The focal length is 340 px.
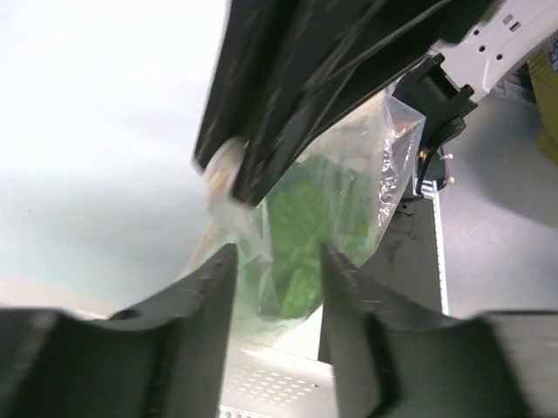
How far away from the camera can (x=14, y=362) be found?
32 millimetres

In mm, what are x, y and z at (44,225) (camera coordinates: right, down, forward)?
(-221, 19, 319)

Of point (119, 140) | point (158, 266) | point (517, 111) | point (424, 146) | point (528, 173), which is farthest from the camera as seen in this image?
point (517, 111)

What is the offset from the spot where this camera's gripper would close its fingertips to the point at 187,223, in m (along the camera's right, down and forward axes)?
(-0.097, 0.001, 0.214)

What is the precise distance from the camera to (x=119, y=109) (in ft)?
1.31

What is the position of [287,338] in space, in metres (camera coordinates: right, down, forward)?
(0.008, 0.133, 0.341)

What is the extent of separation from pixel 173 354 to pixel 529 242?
1.928 ft

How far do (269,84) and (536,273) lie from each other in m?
0.56

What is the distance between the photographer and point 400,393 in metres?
0.06

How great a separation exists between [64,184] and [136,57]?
20.0 centimetres

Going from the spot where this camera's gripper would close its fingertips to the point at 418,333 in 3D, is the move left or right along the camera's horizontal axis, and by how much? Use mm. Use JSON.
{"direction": "right", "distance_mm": 21}

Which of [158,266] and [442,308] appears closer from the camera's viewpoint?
[158,266]

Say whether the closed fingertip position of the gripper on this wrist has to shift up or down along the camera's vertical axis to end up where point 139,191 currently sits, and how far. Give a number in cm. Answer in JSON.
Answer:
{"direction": "up", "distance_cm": 3.4}

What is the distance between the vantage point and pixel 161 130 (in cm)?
40.4

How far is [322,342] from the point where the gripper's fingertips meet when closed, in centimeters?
24.1

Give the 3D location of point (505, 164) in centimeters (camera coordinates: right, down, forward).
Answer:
(37.9, -7.0, 56.7)

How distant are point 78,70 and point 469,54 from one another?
0.44 metres

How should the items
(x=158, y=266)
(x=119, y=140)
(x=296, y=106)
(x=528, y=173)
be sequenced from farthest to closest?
(x=528, y=173) → (x=119, y=140) → (x=158, y=266) → (x=296, y=106)

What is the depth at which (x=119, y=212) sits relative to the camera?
13.65 inches

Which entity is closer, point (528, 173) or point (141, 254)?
point (141, 254)

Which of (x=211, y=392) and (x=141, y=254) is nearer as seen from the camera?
(x=211, y=392)

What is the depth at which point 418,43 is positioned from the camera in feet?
0.32

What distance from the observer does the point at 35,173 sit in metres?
0.34

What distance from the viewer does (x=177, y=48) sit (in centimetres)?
46.9

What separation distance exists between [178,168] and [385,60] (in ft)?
1.07

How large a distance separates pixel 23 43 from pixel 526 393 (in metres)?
0.53

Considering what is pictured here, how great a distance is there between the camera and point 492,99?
0.64 m
